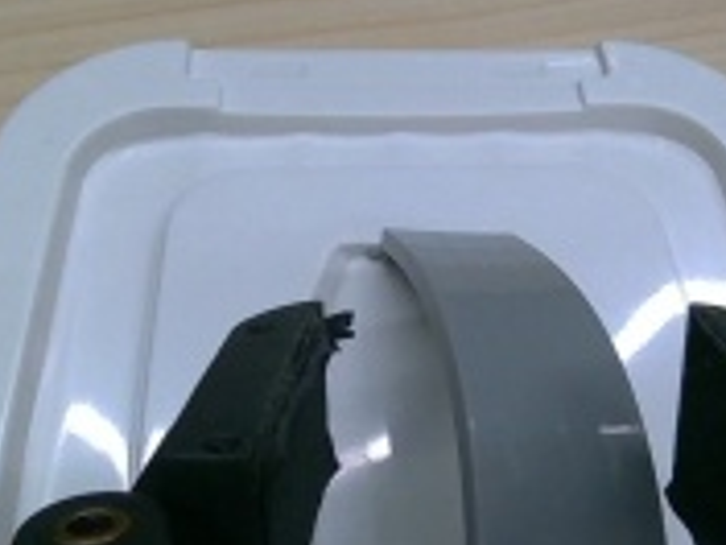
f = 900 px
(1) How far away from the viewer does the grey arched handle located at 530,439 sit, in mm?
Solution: It's 106 millimeters away.
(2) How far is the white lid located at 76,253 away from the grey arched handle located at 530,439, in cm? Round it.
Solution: ~11 centimeters
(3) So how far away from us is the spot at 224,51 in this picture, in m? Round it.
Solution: Estimated at 0.21 meters.
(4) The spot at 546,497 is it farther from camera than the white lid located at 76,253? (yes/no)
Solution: no
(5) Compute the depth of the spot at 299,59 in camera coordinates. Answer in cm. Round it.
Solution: The spot at 299,59 sits about 21 centimeters away.
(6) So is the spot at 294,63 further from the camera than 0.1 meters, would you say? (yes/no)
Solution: yes
